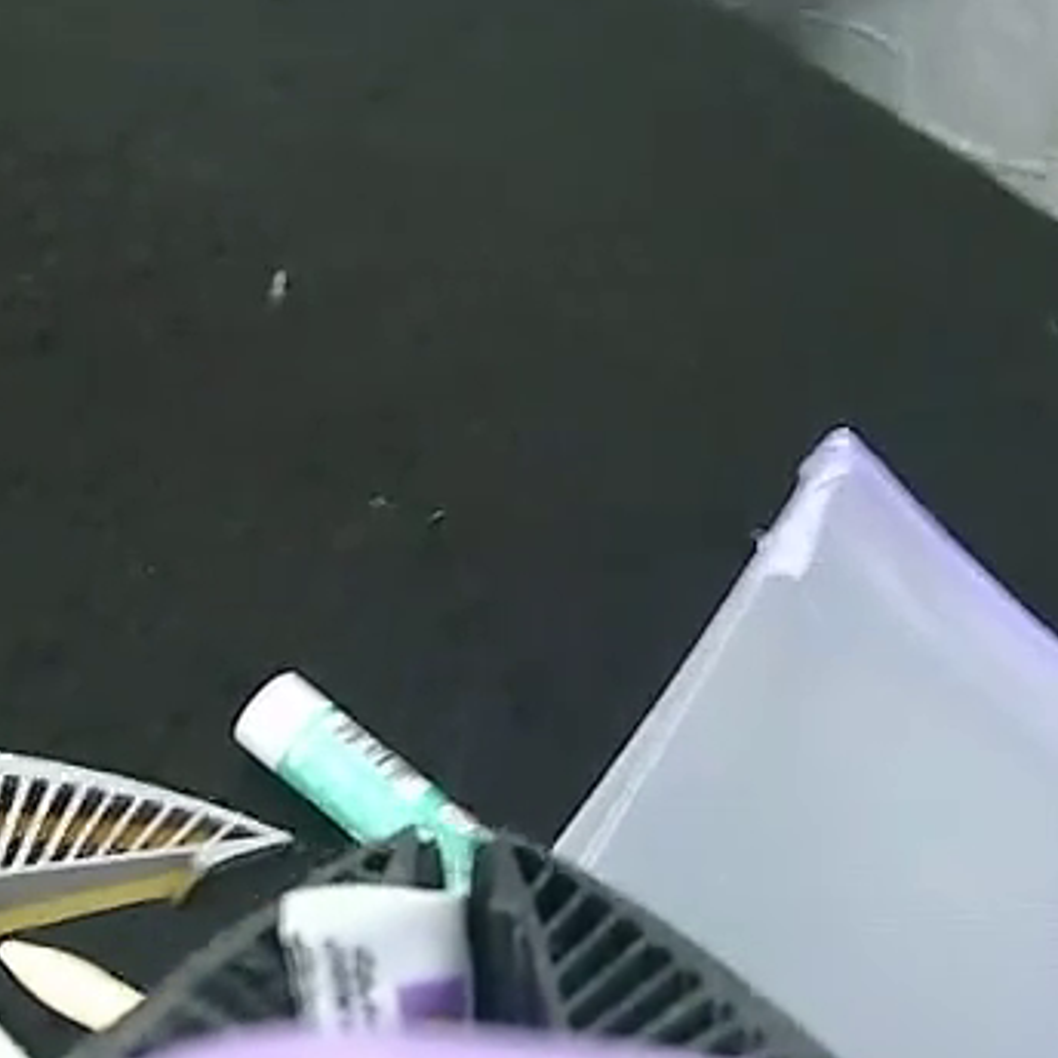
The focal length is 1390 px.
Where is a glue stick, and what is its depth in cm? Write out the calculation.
Location: (358, 782)
Edges: (336, 820), (392, 751)
Apparent size = sqrt((392 - 336)^2 + (820 - 751)^2) = 89 px
Actual size: about 2.0 cm
Distance from the camera = focal length * actual size / apparent size = 1390 * 2.0 / 89 = 31.2 cm
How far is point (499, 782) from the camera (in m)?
0.327
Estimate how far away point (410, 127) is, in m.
0.416
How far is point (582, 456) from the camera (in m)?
0.370
